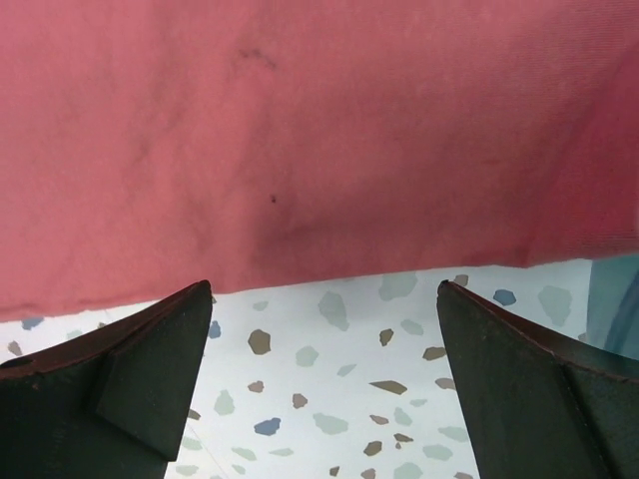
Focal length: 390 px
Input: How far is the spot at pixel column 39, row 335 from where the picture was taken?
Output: 222 millimeters
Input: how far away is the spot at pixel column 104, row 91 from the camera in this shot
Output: 158 millimeters
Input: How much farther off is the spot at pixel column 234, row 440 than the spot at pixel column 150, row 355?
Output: 136 millimeters
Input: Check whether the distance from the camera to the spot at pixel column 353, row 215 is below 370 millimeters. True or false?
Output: true
